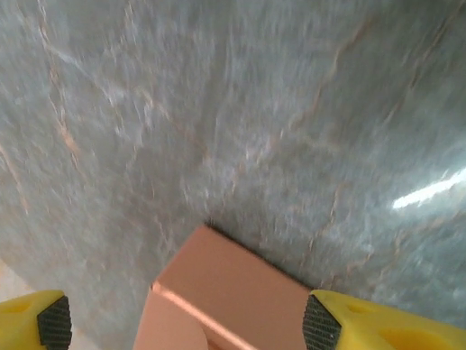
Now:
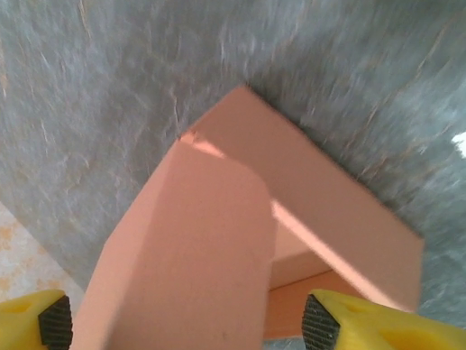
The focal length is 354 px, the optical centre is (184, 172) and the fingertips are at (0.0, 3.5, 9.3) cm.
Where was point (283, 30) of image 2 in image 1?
[225, 184]
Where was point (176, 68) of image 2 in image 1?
[154, 204]
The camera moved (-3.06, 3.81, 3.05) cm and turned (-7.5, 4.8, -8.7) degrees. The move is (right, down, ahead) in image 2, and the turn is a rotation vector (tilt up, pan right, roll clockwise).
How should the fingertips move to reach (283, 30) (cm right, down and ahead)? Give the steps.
In image 1: (225, 184)
Lens distortion: small
With the camera's turn undone = (225, 184) rotated by (7.5, -4.8, 8.7) degrees = (197, 142)
Shift in y = 142 - 30 = 112 px
Pixels from centre = 142 - 172 = -30 px
Depth = (focal length · move down - pixels from centre · move ahead) / shift = (354 · 3.81 - (-30) · 3.05) / 112 = (1348.74 - (-91.5)) / 112 = 1440.24 / 112 = 12.9 cm
Right of the camera = (x - centre x) · depth / focal length = (283 - 184) · 12.9 / 354 = 3.6 cm
Down from the camera = (y - centre y) · depth / focal length = (30 - 172) · 12.9 / 354 = -5.2 cm
From the fingertips = (right, down, depth) - fingertips = (3.6, -5.2, 12.9) - (0.0, 3.5, 9.3) = (3.6, -8.7, 3.6) cm
Between the fingers? no
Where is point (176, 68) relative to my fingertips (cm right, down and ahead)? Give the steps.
In image 1: (154, 204)
Lens distortion: small
With the camera's turn undone = (154, 204) rotated by (7.5, -4.8, 8.7) degrees = (123, 151)
Shift in y = 151 - 68 = 83 px
Pixels from centre = 151 - 172 = -21 px
Depth = (focal length · move down - pixels from centre · move ahead) / shift = (354 · 3.81 - (-21) · 3.05) / 83 = (1348.74 - (-64.05)) / 83 = 1412.79 / 83 = 17.0 cm
Right of the camera = (x - centre x) · depth / focal length = (176 - 184) · 17.0 / 354 = -0.4 cm
Down from the camera = (y - centre y) · depth / focal length = (68 - 172) · 17.0 / 354 = -5.0 cm
From the fingertips = (right, down, depth) - fingertips = (-0.4, -5.0, 17.0) - (0.0, 3.5, 9.3) = (-0.4, -8.5, 7.7) cm
Between the fingers? no
